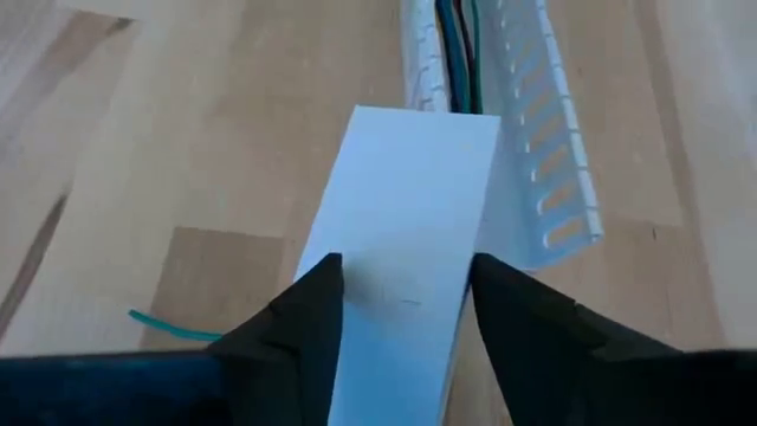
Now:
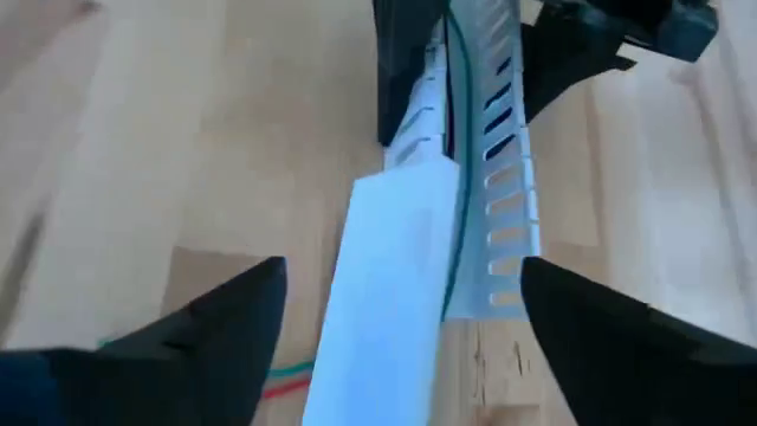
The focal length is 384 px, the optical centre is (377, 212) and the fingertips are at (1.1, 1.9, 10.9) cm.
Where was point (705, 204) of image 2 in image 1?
out of view
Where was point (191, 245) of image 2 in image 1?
[192, 225]
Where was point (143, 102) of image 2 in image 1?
[157, 97]
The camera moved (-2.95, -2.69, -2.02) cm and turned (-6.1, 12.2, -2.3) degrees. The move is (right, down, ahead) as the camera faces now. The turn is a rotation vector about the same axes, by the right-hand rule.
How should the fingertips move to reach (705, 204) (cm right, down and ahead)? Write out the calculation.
Same point in image 1: out of view, so can't triangulate
Depth by eye ≈ 25.5 cm
Right of the camera ≈ 22.1 cm
Down from the camera ≈ -0.6 cm
Offset = (right, down, depth) − fingertips = (22.1, -0.6, 25.5) − (1.1, 1.9, 10.9) = (21.0, -2.5, 14.6) cm
Would closing now pinch that exact spot? no
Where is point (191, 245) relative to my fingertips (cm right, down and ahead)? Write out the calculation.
Same point in image 1: (192, 225)
Lens distortion: small
With the camera's turn undone = (192, 225) rotated by (6.1, -12.2, 2.3) degrees = (77, 172)
Parallax in x = 77 − 191 = -114 px
Pixels from centre = 77 − 377 = -300 px
Depth = (focal length × move right − pixels from centre × move ahead) ÷ parallax = (384 × (-2.95) − (-300) × (-2.02)) ÷ (-114) = (-1132.8 − 606) ÷ (-114) = -1738.8 ÷ (-114) = 15.3 cm
Right of the camera = (x − centre x) × depth ÷ focal length = (191 − 377) × 15.3 ÷ 384 = -7.4 cm
Down from the camera = (y − centre y) × depth ÷ focal length = (245 − 212) × 15.3 ÷ 384 = 1.3 cm
Offset = (right, down, depth) − fingertips = (-7.4, 1.3, 15.3) − (1.1, 1.9, 10.9) = (-8.5, -0.6, 4.4) cm
Would closing now pinch that exact spot? no
